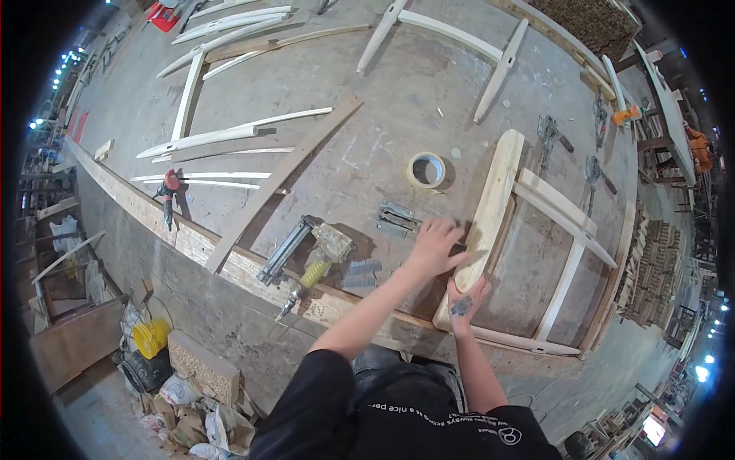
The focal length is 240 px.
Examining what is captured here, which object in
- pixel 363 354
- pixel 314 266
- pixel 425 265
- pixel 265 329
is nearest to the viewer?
pixel 425 265

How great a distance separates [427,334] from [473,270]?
0.217m

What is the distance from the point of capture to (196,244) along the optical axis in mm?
565

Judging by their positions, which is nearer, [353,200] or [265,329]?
[353,200]

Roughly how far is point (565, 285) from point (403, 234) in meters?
0.630

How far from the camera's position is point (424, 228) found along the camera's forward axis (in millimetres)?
486

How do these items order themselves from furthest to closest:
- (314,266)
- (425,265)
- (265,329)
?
(265,329) > (314,266) > (425,265)

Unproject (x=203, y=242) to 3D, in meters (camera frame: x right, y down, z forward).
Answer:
(-0.511, 0.003, 0.566)

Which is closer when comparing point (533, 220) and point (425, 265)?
point (425, 265)

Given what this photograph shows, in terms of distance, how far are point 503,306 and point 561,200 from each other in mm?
389

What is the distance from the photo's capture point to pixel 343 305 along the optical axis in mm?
585

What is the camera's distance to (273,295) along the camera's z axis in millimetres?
586

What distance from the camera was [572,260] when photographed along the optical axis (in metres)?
0.613

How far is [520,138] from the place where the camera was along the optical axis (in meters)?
0.523

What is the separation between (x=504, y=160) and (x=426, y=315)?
0.489 m

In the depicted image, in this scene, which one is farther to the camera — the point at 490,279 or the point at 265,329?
the point at 265,329

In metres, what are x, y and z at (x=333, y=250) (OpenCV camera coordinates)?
(-0.096, 0.022, 0.552)

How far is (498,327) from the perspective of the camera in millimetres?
655

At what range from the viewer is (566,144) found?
0.460 metres

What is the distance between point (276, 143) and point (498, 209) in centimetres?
61.3

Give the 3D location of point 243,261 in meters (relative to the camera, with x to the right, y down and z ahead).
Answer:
(-0.357, 0.054, 0.569)

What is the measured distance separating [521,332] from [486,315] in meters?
0.186

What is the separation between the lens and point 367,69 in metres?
0.560
